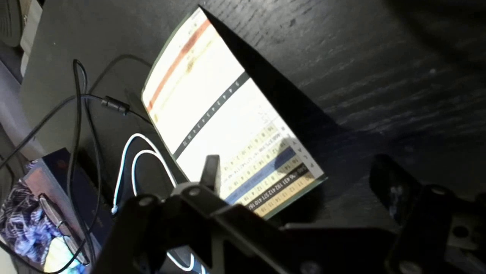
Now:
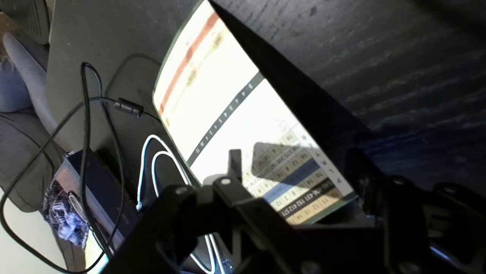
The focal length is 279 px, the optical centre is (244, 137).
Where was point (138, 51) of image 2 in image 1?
[128, 53]
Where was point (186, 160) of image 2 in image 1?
[172, 154]
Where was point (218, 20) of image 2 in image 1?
[209, 26]
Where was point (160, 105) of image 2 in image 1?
[149, 102]
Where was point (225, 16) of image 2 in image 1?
[216, 23]
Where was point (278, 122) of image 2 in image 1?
[261, 116]
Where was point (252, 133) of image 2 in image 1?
[237, 126]
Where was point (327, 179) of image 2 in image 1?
[301, 164]
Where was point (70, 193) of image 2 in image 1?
[41, 196]
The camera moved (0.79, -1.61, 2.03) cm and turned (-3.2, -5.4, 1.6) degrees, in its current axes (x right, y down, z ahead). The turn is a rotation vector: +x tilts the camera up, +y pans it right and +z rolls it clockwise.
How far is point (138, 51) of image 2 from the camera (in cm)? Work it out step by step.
In image 1: (128, 53)
Lens distortion: small
With the camera's turn undone = (128, 53) rotated by (3.2, 5.4, -1.6) degrees = (154, 42)
Disparity in x = 154 − 138 = 16 px
Pixels from centre = 154 − 244 = -90 px
Depth = (focal length × move right − pixels from centre × move ahead) ÷ disparity = (279 × 0.79 − (-90) × 2.03) ÷ 16 = (220.41 − (-182.7)) ÷ 16 = 403.11 ÷ 16 = 25.2 cm
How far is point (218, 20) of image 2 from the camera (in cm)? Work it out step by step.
In image 1: (209, 26)
Lens distortion: small
With the camera's turn undone = (209, 26) rotated by (3.2, 5.4, -1.6) degrees = (232, 9)
Disparity in x = 232 − 218 = 14 px
Pixels from centre = 232 − 244 = -12 px
Depth = (focal length × move right − pixels from centre × move ahead) ÷ disparity = (279 × 0.79 − (-12) × 2.03) ÷ 14 = (220.41 − (-24.36)) ÷ 14 = 244.77 ÷ 14 = 17.5 cm
